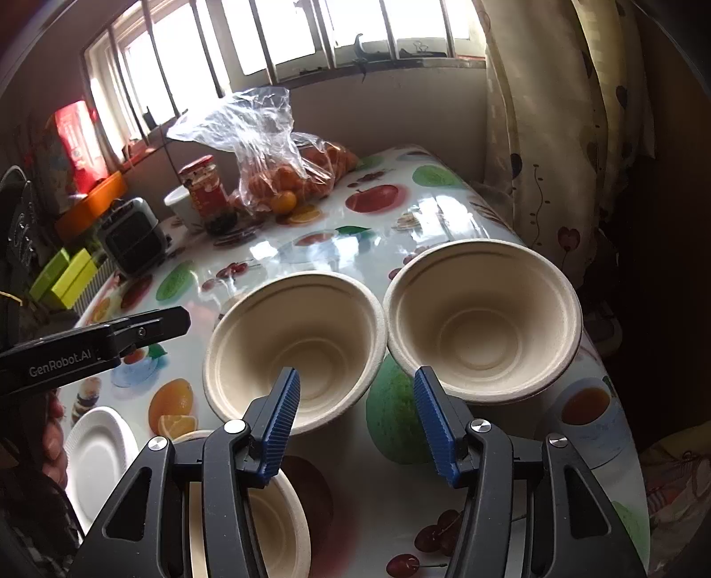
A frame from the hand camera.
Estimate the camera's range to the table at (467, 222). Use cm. 28.8
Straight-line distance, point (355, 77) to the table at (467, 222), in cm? 45.1
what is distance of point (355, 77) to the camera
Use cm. 45.1
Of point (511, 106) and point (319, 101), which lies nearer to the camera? point (511, 106)
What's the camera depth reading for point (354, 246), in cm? 31.3
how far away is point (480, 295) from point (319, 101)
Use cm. 55.8
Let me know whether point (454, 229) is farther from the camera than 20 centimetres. yes
